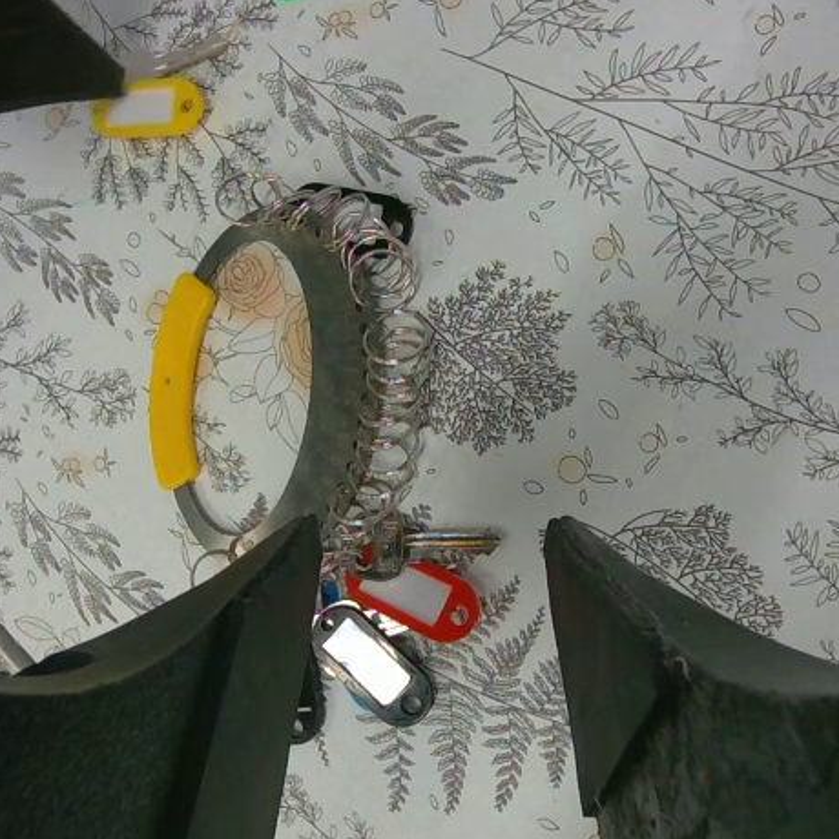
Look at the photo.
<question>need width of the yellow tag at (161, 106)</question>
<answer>~22 millimeters.</answer>
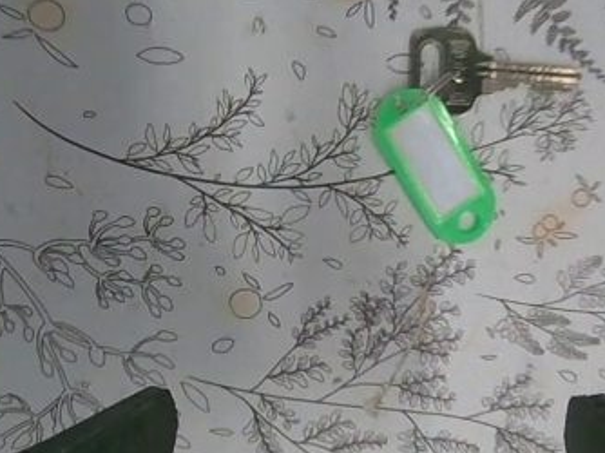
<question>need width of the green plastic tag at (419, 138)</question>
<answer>~23 millimeters.</answer>
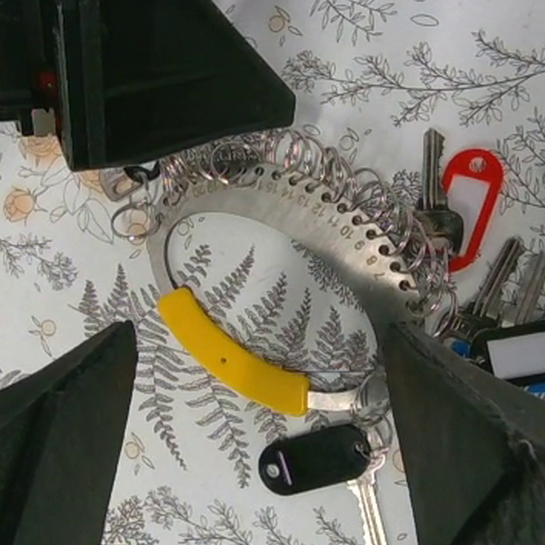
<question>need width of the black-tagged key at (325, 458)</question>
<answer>~22 millimeters.</answer>
